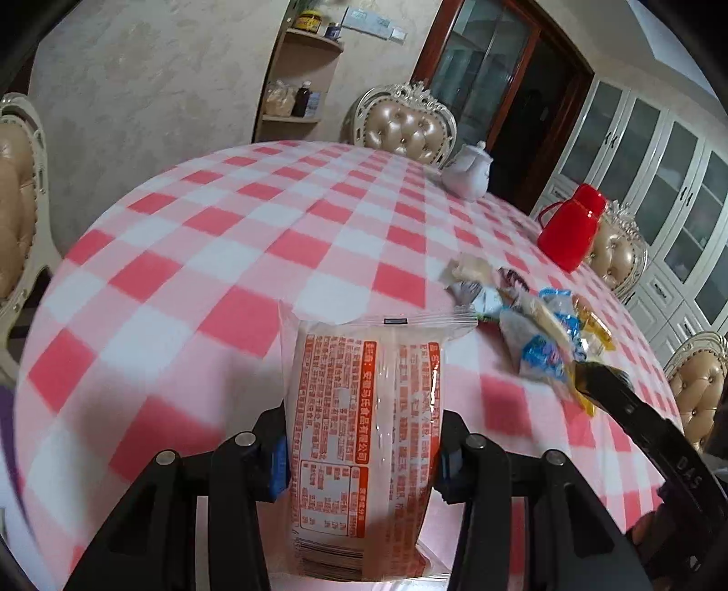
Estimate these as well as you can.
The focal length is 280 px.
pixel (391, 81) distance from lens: 102.1 cm.
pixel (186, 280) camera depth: 20.1 cm.
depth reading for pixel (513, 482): 6.3 cm.
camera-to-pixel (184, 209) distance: 27.5 cm.
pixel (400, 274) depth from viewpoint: 29.8 cm.
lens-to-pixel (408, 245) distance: 35.6 cm.
